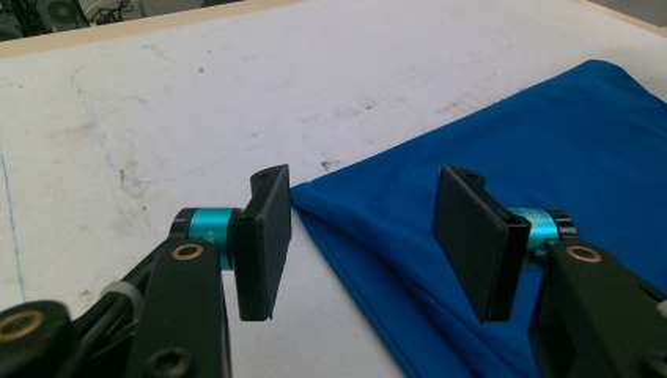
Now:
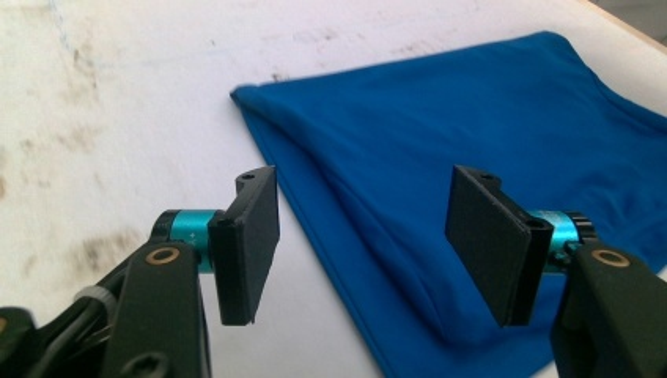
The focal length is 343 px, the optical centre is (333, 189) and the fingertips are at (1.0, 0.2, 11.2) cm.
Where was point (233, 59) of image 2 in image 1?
[278, 150]
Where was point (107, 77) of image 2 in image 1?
[155, 196]
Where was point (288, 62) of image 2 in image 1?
[335, 144]
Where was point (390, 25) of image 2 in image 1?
[428, 81]
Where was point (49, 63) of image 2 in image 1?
[98, 190]
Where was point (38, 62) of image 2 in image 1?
[87, 191]
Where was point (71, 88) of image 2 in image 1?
[122, 216]
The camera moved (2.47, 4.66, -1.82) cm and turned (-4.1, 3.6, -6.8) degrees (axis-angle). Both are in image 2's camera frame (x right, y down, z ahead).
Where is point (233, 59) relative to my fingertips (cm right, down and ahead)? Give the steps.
Match in image 1: (278, 150)
Lens distortion: small
With the camera's turn undone = (278, 150) rotated by (4.1, -3.6, 6.8) degrees = (262, 117)
Parallax in y = 117 − 59 = 58 px
Pixels from centre = 117 − 189 = -72 px
Depth = (focal length × move down − pixels from centre × move ahead) / parallax = (343 × 4.66 − (-72) × (-1.82)) / 58 = (1598.38 − 131.04) / 58 = 1467.34 / 58 = 25.3 cm
Right of the camera = (x − centre x) × depth / focal length = (233 − 333) × 25.3 / 343 = -7.4 cm
Down from the camera = (y − centre y) × depth / focal length = (59 − 189) × 25.3 / 343 = -9.6 cm
From the fingertips = (right, down, depth) − fingertips = (-7.4, -9.6, 25.3) − (1.0, 0.2, 11.2) = (-8.4, -9.8, 14.1) cm
Between the fingers? no
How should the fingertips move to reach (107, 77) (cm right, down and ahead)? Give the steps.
Match in image 1: (155, 196)
Lens distortion: small
With the camera's turn undone = (155, 196) rotated by (4.1, -3.6, 6.8) degrees = (128, 148)
Parallax in y = 148 − 77 = 71 px
Pixels from centre = 148 − 189 = -41 px
Depth = (focal length × move down − pixels from centre × move ahead) / parallax = (343 × 4.66 − (-41) × (-1.82)) / 71 = (1598.38 − 74.62) / 71 = 1523.76 / 71 = 21.5 cm
Right of the camera ≈ -14.3 cm
Down from the camera ≈ -7.1 cm
From the fingertips = (right, down, depth) − fingertips = (-14.3, -7.1, 21.5) − (1.0, 0.2, 11.2) = (-15.3, -7.3, 10.3) cm
Between the fingers? no
